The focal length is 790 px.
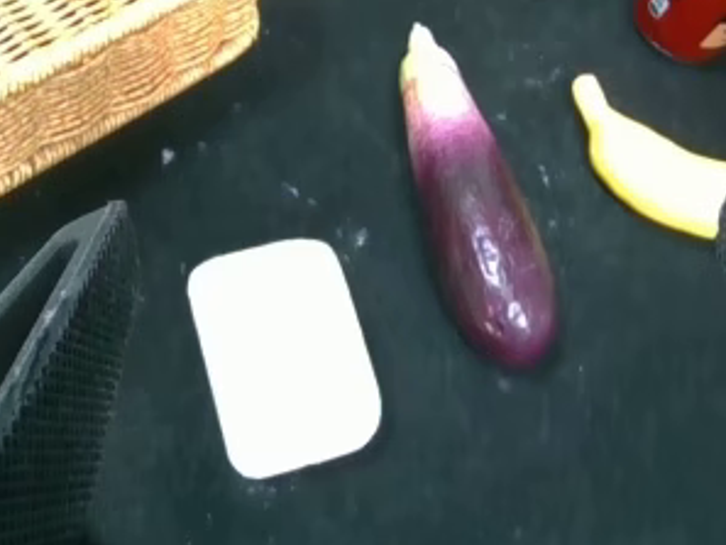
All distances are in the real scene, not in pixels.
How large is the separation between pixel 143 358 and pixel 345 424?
0.08 meters

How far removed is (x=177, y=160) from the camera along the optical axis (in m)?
0.34

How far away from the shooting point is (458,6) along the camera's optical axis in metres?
0.41

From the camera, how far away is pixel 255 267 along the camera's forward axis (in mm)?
308

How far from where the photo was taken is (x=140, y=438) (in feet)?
0.97

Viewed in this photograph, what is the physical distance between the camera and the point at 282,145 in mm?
354

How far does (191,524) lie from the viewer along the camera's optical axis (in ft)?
0.95

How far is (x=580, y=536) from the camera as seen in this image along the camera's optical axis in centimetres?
31.9

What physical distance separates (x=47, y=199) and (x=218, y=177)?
0.07 meters

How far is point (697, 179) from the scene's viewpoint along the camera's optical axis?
36.9 centimetres

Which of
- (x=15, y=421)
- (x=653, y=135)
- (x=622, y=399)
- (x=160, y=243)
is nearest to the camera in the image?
(x=15, y=421)

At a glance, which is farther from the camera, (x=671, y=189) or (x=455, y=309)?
(x=671, y=189)

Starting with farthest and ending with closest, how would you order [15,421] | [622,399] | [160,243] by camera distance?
[622,399]
[160,243]
[15,421]

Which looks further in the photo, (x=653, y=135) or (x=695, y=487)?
(x=653, y=135)

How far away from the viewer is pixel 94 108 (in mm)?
314

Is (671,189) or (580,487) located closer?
(580,487)

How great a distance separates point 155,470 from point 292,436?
0.05m

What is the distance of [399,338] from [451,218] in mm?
55

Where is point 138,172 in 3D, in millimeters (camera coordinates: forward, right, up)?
(334, -95, 43)

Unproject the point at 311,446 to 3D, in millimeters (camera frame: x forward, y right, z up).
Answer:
(289, -19, -63)

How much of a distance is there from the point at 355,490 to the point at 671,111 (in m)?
0.26

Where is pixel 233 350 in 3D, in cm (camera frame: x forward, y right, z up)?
(29.4, -4.8, -2.9)

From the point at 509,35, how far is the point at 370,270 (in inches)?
6.21
